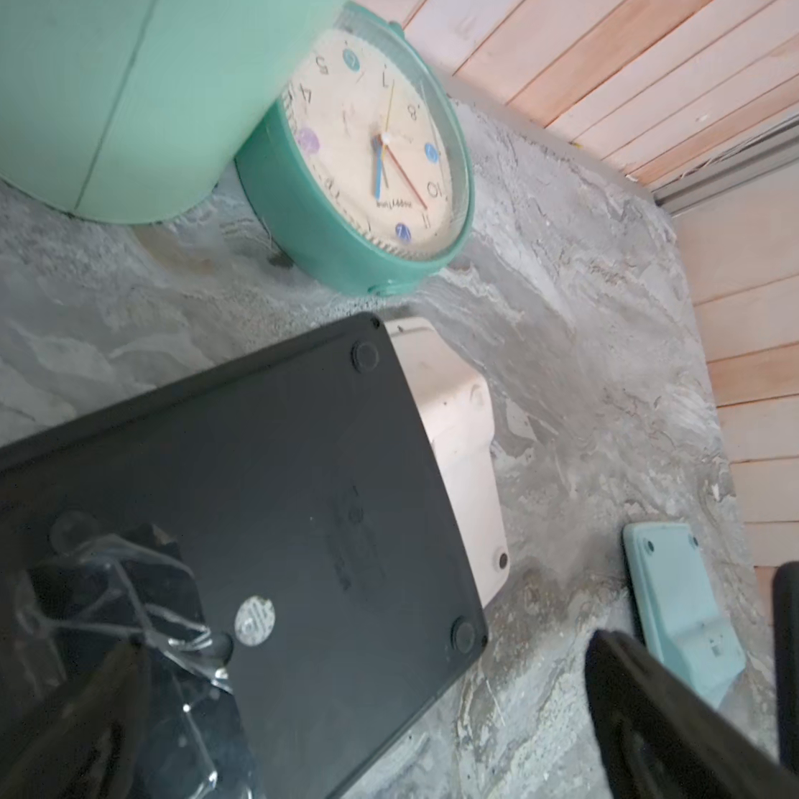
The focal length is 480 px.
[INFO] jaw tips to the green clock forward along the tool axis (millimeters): 157
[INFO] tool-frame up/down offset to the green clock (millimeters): 72 up
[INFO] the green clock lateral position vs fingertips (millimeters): 6 to the left
